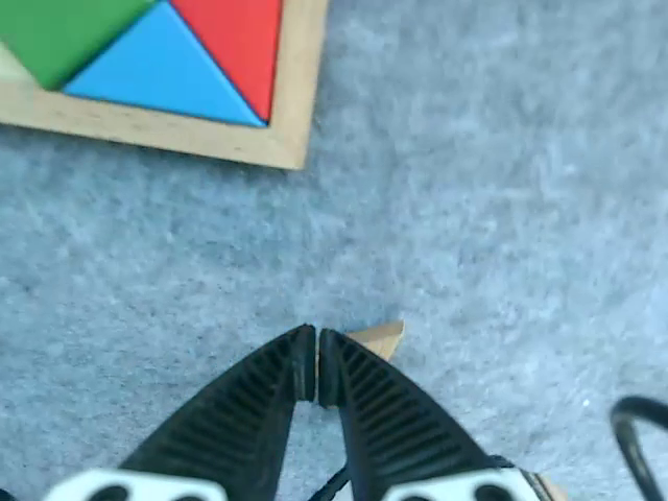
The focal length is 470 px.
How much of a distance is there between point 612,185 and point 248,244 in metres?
0.102

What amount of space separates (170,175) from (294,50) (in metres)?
0.049

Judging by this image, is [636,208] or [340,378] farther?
[636,208]

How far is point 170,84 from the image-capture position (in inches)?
4.29

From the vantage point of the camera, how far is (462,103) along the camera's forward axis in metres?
0.118

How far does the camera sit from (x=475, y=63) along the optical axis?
4.48 inches

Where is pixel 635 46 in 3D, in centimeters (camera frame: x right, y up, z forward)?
(6.9, 4.9, 11.1)

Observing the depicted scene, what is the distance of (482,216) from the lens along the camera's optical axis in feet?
0.435

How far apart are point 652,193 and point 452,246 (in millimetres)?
55

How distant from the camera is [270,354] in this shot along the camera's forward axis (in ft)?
0.359

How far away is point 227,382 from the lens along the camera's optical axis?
0.100 meters

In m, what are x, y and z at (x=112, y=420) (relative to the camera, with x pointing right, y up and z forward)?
(-0.084, -0.061, 0.170)

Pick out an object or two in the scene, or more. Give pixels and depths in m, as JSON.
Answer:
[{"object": "small tan wooden triangle", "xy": [378, 337], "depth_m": 0.146}]

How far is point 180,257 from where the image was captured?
0.139m

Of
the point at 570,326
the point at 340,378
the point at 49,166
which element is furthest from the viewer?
the point at 570,326

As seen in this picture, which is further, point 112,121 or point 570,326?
point 570,326

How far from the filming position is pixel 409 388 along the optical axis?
10.1 cm

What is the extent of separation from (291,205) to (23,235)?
78mm
